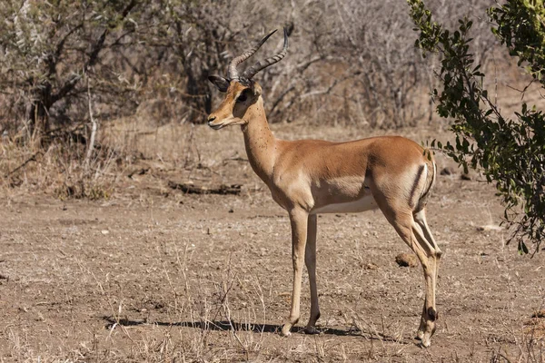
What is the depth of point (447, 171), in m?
25.891
